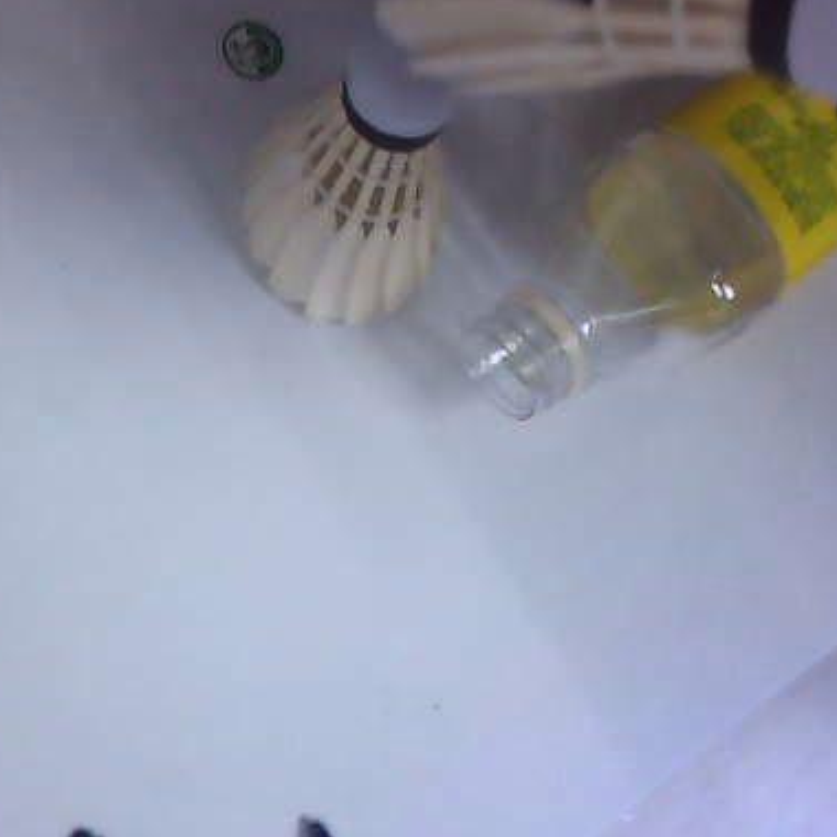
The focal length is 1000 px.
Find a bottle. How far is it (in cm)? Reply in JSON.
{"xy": [721, 203], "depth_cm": 24.9}
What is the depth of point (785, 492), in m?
0.298
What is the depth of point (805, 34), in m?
0.128
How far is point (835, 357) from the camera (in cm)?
31.0
